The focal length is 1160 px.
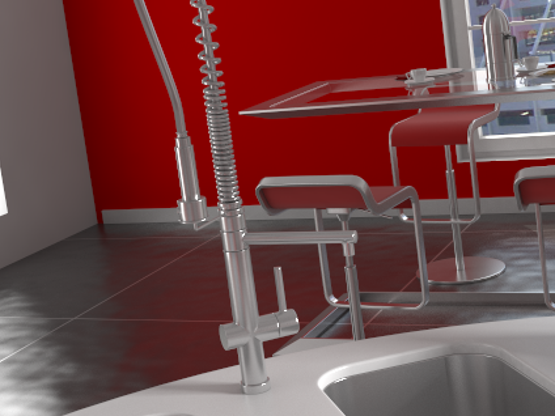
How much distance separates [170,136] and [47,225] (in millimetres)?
952

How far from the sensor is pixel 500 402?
1.96 meters

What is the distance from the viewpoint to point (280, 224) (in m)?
7.01

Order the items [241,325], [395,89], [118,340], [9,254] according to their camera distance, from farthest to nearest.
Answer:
[9,254] → [118,340] → [395,89] → [241,325]

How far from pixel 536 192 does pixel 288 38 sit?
356cm

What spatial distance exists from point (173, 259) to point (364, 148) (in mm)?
1307

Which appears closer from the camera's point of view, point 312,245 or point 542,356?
point 542,356

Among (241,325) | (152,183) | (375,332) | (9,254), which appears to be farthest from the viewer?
(152,183)

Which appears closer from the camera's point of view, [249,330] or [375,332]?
[249,330]

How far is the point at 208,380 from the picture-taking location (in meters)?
1.95

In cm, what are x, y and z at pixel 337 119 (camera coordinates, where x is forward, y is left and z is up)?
(685, -35, 52)

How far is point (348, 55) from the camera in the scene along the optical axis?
22.0ft

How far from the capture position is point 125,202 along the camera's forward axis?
25.0 feet

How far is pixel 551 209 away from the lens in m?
6.44

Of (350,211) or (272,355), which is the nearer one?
(350,211)

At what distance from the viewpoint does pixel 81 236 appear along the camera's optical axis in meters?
7.41

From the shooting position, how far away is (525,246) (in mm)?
5822

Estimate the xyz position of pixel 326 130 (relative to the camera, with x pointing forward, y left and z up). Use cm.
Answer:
(689, -29, 46)

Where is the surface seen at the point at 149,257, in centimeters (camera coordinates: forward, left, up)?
(662, 73, -28)

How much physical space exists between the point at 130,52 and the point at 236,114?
2.69ft

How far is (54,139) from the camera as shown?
24.0 feet

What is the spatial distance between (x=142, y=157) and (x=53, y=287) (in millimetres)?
1487

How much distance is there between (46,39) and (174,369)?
327 cm
